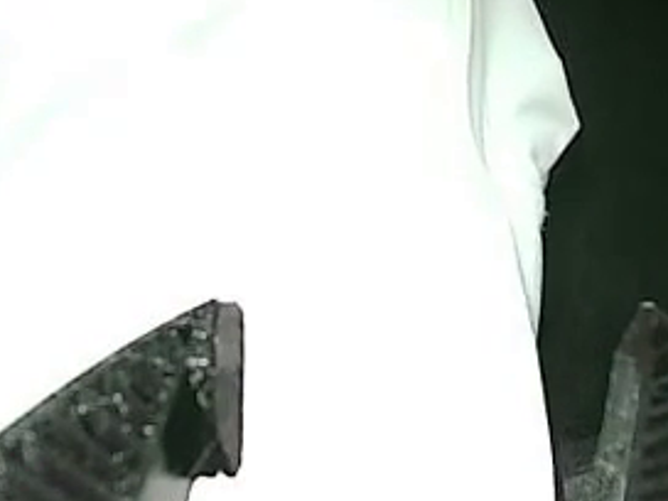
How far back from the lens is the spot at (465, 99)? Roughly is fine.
The depth is 0.25 m.
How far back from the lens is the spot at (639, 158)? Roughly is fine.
The depth is 0.28 m.
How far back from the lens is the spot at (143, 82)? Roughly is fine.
The depth is 0.25 m.
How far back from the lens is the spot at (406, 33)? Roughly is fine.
The depth is 0.25 m.
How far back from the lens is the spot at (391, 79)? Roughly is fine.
The depth is 0.25 m.
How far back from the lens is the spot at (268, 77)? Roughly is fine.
The depth is 0.25 m.
